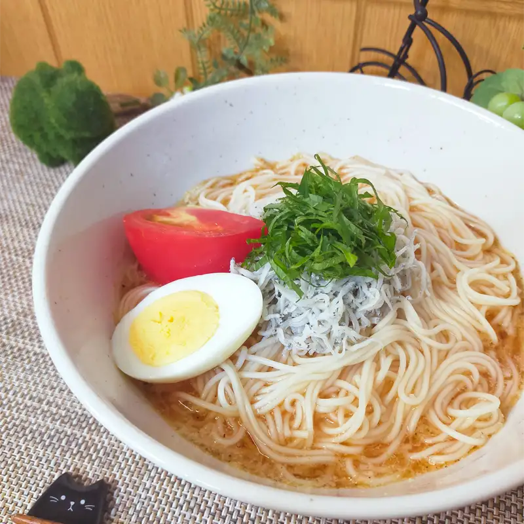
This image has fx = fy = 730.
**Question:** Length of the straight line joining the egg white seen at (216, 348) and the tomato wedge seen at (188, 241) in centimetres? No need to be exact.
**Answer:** Approximately 4 cm

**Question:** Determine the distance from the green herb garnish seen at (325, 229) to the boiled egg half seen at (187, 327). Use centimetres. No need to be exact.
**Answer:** Approximately 6 cm

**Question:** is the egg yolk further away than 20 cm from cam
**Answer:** Yes

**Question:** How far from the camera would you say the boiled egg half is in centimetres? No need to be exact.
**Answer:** Approximately 25 cm

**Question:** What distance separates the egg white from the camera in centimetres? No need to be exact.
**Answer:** Approximately 25 cm

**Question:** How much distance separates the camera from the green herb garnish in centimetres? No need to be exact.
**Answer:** Approximately 25 cm

